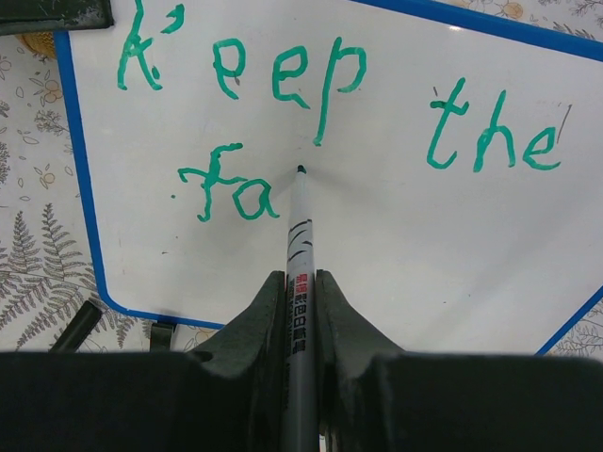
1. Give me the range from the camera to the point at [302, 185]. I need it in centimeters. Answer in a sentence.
In camera coordinates, the point at [302, 185] has a depth of 18.1 centimeters.
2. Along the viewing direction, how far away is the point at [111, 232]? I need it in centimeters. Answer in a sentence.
The point at [111, 232] appears at a camera distance of 22.1 centimeters.
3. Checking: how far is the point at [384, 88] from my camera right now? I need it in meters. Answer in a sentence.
Seen from the camera, the point at [384, 88] lies at a depth of 0.168 meters.
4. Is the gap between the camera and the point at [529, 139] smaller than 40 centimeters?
Yes
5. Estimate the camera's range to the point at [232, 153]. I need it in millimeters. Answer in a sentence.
The point at [232, 153] is at a depth of 190 millimeters.
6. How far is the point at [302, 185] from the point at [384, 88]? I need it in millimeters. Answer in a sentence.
Between the point at [302, 185] and the point at [384, 88], the distance is 53 millimeters.
